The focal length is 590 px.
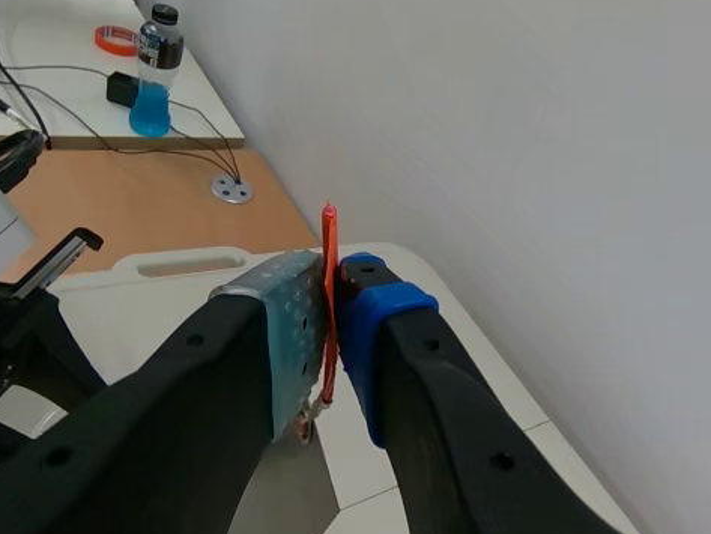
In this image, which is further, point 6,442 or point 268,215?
point 268,215

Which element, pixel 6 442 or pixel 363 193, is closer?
pixel 6 442

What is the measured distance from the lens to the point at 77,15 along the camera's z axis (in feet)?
4.166

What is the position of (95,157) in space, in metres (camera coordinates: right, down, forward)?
(-0.427, -0.181, 0.985)

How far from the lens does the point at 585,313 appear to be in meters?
0.635

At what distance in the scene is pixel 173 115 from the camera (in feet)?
3.693

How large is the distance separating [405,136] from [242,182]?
0.369 metres

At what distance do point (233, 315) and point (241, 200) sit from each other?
96.0 centimetres

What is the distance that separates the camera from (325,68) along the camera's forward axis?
0.948m

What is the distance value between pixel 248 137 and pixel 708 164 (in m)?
0.884

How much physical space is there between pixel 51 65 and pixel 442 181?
31.28 inches

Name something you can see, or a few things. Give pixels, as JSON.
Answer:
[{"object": "thin orange handle", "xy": [329, 230]}]

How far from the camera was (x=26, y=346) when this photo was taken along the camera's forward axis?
0.269m

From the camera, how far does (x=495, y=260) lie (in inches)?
28.62

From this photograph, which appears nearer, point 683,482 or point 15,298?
point 15,298

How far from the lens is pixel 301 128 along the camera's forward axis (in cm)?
103.3

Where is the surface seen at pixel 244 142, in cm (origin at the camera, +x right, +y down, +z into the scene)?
(-21.7, -24.4, 116.3)

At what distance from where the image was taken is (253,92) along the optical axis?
3.770 ft
